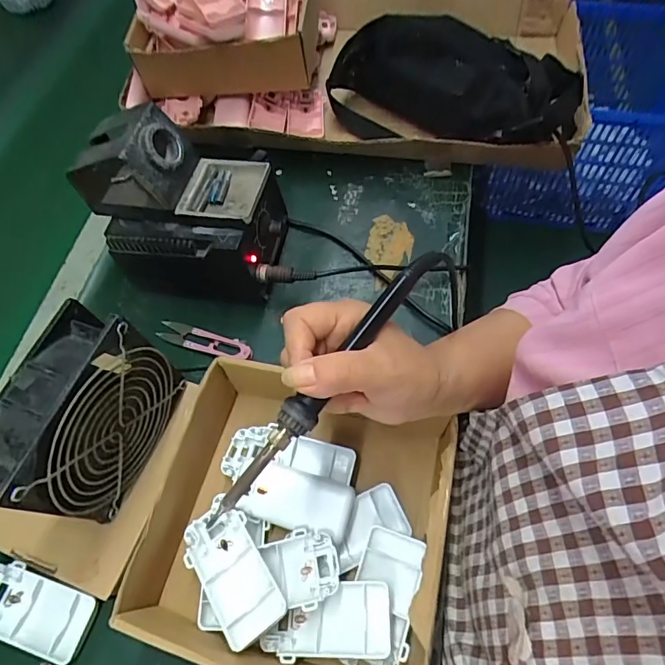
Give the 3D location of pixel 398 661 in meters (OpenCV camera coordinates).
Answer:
(0.046, 0.227, 0.324)

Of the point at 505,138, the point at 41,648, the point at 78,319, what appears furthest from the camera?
the point at 505,138

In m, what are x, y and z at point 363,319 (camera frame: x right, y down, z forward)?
(0.019, -0.008, 0.286)

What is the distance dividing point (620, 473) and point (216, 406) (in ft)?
0.976

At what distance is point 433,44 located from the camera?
1.958 ft

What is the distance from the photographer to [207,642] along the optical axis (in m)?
0.319

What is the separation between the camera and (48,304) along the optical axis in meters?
0.496

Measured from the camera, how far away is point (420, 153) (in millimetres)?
538

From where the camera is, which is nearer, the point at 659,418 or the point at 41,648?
the point at 659,418

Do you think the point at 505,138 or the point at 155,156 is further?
the point at 505,138

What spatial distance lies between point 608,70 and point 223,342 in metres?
1.399

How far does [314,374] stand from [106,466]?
0.169 metres

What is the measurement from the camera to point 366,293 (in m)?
0.486

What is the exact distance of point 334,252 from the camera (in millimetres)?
511

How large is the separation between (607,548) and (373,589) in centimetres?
16.6

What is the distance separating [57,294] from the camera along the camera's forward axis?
0.504 m

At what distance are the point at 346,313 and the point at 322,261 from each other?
0.741ft

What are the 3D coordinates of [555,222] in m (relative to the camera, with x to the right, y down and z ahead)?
(0.671, -0.332, 1.410)

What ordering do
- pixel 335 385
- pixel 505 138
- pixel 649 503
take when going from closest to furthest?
pixel 649 503
pixel 335 385
pixel 505 138

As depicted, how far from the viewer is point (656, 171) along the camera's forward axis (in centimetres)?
119.6

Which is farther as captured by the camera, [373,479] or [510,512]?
[373,479]

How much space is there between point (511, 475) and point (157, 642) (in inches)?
9.60

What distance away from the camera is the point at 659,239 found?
0.247 meters
